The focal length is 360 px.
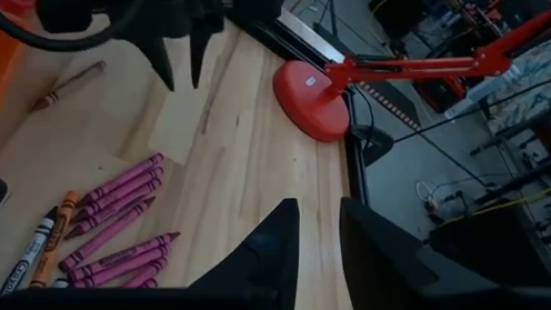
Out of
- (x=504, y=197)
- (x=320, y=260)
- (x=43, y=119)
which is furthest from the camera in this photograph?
(x=504, y=197)

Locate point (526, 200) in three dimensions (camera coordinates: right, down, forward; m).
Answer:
(1.509, 0.275, 2.119)

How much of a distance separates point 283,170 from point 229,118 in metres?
0.095

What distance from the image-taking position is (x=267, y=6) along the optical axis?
288 millimetres

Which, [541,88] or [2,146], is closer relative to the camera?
[2,146]

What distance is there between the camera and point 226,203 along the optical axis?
37.4cm

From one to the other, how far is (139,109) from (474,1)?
4.406m

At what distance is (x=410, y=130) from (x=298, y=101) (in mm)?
2943

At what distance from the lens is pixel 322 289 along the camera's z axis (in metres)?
0.398

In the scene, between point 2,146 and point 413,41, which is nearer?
point 2,146

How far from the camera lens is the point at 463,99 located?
3.658 m

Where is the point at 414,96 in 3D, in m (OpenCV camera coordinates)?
(1.433, -0.604, 3.660)

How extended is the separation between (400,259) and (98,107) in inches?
13.12

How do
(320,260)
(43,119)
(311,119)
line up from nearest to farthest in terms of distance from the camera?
(43,119)
(320,260)
(311,119)

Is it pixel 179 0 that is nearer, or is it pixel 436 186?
pixel 179 0

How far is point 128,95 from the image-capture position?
0.365 meters

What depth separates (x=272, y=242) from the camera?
0.075m

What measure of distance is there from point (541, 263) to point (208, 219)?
2208 millimetres

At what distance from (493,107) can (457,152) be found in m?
1.862

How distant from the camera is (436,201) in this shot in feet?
8.926

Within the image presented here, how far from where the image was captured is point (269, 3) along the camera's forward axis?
28.8 centimetres

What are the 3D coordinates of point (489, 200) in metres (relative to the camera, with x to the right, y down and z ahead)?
(1.734, 0.370, 2.868)

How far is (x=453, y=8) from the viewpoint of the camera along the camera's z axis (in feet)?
12.552
